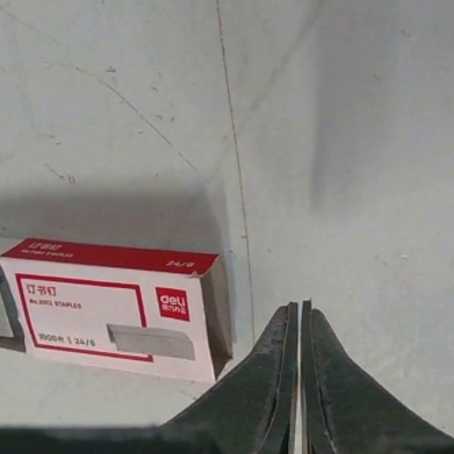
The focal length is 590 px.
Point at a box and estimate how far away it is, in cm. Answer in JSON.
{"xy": [117, 307], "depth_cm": 17.4}
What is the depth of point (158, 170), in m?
0.169
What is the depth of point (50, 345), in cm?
18.8
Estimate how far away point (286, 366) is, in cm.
10.2
